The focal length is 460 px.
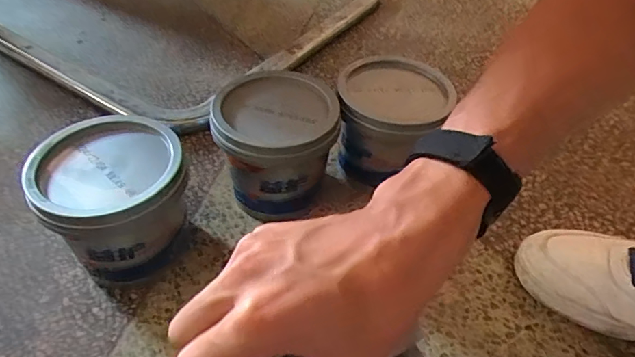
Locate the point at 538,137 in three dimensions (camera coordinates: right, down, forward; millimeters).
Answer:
(122, -23, 257)

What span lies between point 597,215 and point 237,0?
672 millimetres

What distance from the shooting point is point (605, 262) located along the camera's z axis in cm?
41.3

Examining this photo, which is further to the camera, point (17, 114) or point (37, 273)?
point (17, 114)

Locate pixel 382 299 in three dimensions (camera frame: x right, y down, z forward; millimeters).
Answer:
(31, 58, 221)

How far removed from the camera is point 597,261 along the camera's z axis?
415mm

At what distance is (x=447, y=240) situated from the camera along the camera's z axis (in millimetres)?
234

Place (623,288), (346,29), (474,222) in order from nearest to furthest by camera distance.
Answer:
(474,222), (623,288), (346,29)

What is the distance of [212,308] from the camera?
0.729 ft

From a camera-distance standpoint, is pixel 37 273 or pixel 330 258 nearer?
pixel 330 258

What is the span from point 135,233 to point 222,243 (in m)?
0.112

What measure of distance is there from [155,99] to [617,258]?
22.19 inches

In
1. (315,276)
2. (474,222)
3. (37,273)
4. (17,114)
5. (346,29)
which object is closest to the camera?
(315,276)

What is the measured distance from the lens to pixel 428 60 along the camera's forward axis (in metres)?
0.745

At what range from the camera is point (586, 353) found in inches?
16.10

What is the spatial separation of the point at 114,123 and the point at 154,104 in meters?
0.195

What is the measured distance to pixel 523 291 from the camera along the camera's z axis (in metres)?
0.448

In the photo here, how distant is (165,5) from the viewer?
840mm

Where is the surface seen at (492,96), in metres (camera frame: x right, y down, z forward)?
(0.101, -0.047, 0.269)

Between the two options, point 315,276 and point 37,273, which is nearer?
point 315,276

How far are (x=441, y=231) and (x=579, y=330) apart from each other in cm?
28.4

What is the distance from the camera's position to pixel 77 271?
441 millimetres

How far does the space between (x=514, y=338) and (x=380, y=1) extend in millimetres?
642
